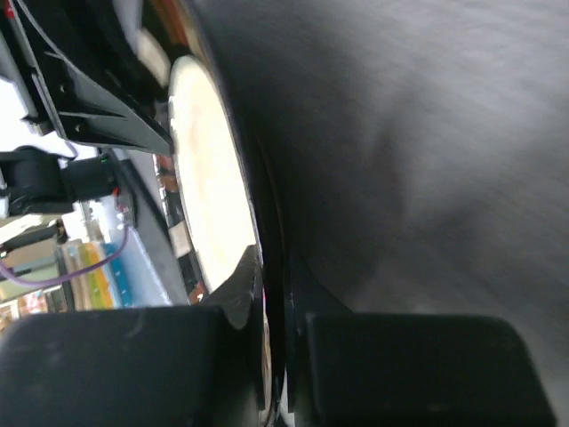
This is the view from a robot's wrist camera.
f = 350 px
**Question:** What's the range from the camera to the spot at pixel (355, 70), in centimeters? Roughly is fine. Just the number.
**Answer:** 12

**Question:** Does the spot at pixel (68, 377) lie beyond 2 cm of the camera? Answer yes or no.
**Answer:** Yes

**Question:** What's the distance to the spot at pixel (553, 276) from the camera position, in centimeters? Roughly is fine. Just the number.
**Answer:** 9

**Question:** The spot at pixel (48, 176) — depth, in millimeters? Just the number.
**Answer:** 469

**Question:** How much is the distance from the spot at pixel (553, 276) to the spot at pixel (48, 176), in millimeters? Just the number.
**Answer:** 551

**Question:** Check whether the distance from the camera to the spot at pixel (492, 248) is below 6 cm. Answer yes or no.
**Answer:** No

